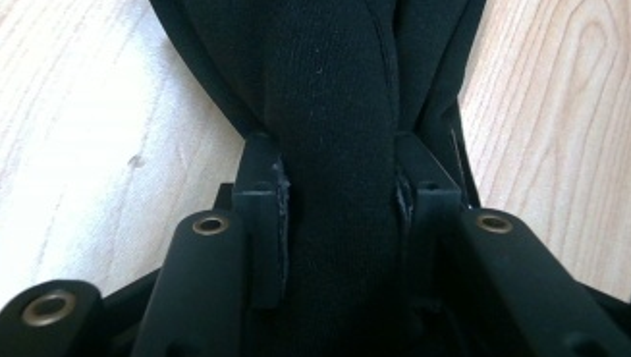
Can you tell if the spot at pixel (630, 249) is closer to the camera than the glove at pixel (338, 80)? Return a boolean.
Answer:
False
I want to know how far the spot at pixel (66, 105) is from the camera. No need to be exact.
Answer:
The spot at pixel (66, 105) sits about 12 cm away.
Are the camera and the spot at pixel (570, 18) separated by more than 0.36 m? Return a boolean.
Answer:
False
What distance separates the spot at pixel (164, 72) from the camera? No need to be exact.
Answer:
The spot at pixel (164, 72) sits about 12 cm away.
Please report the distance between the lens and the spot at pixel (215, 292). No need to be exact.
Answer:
It's about 6 cm away.
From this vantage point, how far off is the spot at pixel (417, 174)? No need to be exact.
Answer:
Somewhere near 9 cm.
